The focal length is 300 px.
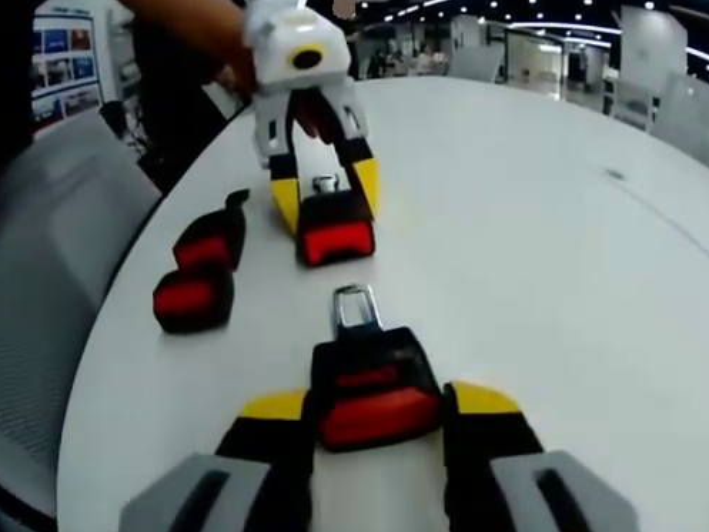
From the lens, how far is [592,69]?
11.006 feet

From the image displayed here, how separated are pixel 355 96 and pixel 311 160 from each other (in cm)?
17.7

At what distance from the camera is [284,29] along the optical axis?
0.159 m

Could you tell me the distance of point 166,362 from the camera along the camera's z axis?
0.504 ft

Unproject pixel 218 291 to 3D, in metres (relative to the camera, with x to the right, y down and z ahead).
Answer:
(-0.081, 0.016, 0.166)

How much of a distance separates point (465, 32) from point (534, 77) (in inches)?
69.18

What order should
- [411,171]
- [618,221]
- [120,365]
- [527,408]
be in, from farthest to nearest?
[411,171] → [618,221] → [120,365] → [527,408]

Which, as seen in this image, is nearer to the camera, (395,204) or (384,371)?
(384,371)

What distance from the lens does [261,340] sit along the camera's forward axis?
16.3cm

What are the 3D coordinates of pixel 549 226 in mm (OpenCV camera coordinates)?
(163, -33, 212)

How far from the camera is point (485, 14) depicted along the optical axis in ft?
14.007

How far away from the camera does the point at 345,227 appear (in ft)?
0.626

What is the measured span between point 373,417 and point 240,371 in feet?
0.277

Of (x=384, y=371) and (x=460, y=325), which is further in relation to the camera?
(x=460, y=325)

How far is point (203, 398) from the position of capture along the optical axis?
0.134 metres

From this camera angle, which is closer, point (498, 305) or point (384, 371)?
point (384, 371)

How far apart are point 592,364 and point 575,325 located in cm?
2.7

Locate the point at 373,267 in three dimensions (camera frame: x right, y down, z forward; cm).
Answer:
(1.2, 0.1, 20.1)

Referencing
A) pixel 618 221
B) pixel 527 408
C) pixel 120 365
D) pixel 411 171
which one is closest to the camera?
pixel 527 408

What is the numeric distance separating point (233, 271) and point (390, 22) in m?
6.852

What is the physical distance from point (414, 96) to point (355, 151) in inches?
29.20

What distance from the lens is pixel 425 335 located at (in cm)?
15.2

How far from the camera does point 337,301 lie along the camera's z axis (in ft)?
0.572
